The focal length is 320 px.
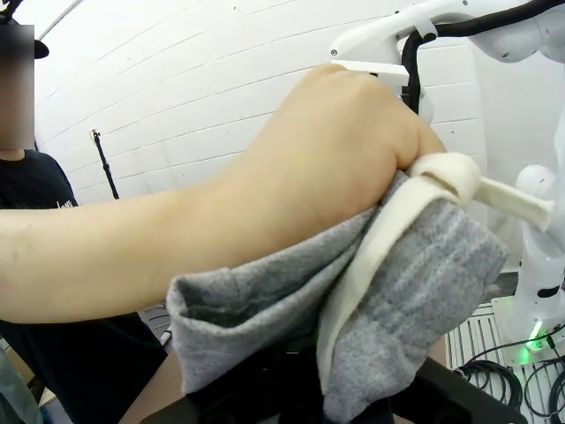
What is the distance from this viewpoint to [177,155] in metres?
2.028

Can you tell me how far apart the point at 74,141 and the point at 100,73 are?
70.0 centimetres

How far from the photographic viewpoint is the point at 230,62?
5.472 feet

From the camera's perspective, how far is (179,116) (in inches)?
75.03

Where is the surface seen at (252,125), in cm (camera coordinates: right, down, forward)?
(-17.0, -52.3, 179.6)

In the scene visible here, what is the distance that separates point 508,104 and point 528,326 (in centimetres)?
126.8

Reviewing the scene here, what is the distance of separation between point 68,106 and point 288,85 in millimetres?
1891

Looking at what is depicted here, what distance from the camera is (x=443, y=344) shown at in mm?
529

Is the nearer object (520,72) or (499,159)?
(520,72)

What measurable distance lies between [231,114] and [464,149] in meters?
1.331

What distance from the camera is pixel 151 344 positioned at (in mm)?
678

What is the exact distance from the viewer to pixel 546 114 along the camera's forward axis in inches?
47.39

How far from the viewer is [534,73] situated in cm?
114.1

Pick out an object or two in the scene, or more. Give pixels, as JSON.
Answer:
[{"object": "grey cloth", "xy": [424, 283]}]

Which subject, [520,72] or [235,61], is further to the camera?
[235,61]

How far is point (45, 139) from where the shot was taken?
2.391 m

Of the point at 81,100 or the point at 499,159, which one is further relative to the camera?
the point at 81,100

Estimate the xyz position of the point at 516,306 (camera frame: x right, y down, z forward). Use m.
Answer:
(0.545, 0.211, 0.579)
